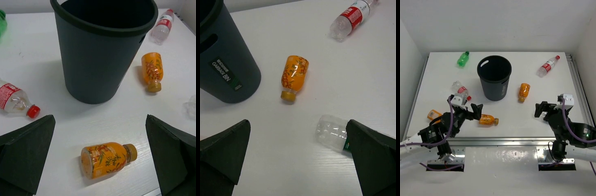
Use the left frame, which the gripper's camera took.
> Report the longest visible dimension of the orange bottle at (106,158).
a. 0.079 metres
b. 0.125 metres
b
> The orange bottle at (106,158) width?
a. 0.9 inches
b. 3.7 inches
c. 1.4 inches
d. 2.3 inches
d
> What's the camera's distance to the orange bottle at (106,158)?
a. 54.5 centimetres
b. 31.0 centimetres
b
